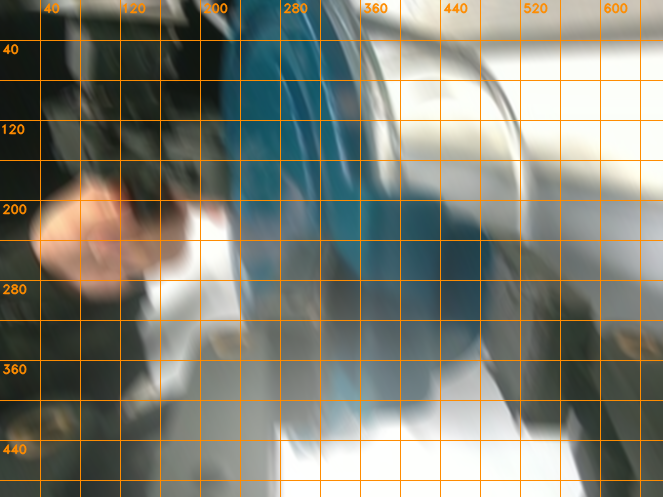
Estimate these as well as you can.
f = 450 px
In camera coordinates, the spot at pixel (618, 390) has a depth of two inches.
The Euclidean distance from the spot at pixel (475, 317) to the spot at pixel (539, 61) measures eight inches.
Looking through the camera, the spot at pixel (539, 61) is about ten inches away.
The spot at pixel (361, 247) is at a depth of three inches.
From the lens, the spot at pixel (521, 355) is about three inches away.
